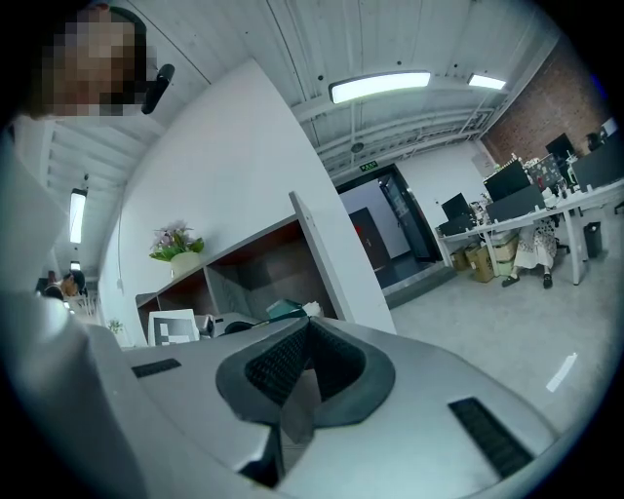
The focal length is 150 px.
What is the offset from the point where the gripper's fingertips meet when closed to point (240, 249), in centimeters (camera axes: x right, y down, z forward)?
(-15.0, -4.6, 19.2)

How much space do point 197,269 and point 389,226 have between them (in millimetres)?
3794

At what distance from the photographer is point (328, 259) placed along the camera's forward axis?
324 millimetres

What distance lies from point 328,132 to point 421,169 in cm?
253.6

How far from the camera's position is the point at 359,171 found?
2.83 metres

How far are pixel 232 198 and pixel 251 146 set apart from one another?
0.706 ft

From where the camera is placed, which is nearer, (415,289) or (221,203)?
(221,203)

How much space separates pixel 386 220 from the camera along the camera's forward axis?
339.8 centimetres

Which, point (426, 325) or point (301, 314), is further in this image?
point (426, 325)

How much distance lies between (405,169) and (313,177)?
3.71m

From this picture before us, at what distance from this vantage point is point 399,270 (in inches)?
125.69

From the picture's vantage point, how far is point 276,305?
0.29 metres

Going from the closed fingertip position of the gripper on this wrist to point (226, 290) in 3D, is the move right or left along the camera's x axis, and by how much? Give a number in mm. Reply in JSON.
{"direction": "left", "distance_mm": 207}

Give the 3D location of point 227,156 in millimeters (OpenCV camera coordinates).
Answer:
(-346, -366, 493)

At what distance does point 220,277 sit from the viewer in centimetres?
32.7

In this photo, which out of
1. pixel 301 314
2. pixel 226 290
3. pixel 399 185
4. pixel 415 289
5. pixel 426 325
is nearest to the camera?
pixel 301 314

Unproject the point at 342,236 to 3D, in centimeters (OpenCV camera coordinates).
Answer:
(7.5, -2.7, 37.3)

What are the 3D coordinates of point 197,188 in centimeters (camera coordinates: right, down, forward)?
(-50.0, -25.2, 51.6)

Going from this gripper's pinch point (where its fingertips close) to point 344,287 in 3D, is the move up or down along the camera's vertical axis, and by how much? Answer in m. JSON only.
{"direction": "down", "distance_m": 0.050}

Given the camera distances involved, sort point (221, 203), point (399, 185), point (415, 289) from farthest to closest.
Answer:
point (399, 185) > point (415, 289) > point (221, 203)

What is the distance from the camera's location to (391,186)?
327.4 centimetres

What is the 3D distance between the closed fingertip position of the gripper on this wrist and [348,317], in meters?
0.18

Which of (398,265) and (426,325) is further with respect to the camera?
(398,265)

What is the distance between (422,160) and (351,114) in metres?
2.56

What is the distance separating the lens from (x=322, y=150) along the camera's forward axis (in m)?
2.04

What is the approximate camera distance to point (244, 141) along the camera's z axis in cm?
48.2

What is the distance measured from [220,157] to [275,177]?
1.045 feet
